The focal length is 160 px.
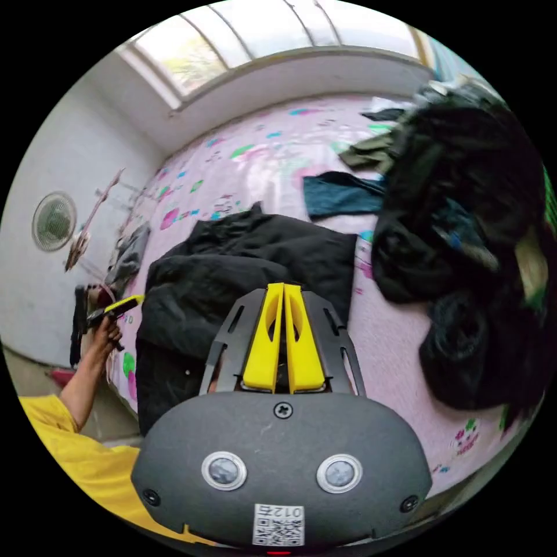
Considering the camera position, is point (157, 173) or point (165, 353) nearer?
point (165, 353)

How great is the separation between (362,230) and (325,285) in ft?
0.643

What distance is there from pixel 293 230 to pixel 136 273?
876 millimetres

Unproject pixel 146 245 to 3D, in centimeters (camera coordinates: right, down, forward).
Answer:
(-75.1, -22.2, 72.0)

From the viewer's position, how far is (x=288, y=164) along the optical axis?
0.523m

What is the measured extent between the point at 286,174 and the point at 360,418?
2.075 feet

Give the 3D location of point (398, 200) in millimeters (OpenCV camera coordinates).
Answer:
(284, -200, 296)

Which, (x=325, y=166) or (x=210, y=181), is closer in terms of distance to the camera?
(x=325, y=166)

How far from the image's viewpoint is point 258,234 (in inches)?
14.67

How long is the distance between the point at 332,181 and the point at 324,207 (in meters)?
0.111

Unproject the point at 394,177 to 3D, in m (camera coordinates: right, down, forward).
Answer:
(0.287, -0.267, 0.295)

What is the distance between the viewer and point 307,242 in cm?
30.2

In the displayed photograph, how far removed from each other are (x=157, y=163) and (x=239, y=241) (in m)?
2.246

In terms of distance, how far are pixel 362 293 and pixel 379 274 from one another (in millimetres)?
55

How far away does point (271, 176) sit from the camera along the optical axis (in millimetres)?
527

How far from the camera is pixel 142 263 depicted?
677 mm

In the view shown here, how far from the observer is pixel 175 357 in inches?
14.37

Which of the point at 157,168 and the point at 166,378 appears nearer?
the point at 166,378

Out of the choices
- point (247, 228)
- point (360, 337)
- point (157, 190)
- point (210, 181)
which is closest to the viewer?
point (360, 337)

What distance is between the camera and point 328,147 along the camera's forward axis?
496 mm

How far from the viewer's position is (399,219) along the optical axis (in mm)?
286

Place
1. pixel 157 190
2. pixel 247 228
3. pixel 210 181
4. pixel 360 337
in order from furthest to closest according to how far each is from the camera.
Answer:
pixel 157 190 → pixel 210 181 → pixel 247 228 → pixel 360 337

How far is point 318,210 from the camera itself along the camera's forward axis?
38.9cm
